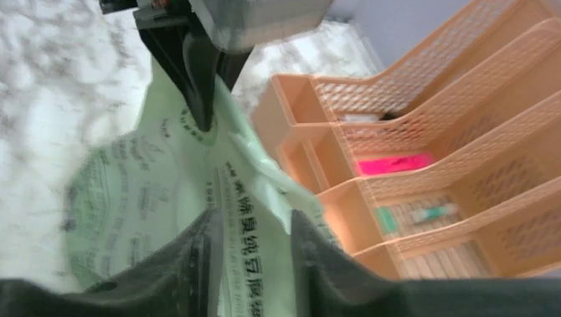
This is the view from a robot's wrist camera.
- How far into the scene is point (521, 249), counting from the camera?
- 52.6 centimeters.
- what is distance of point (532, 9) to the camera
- 49.5 centimeters.
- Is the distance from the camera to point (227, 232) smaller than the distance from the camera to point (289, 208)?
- No.
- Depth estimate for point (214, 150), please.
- 26.0 centimeters.
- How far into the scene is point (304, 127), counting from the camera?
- 45.0 centimeters.
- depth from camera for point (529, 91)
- 50.5 centimeters.
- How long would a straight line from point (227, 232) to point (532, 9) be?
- 51.5 centimeters.
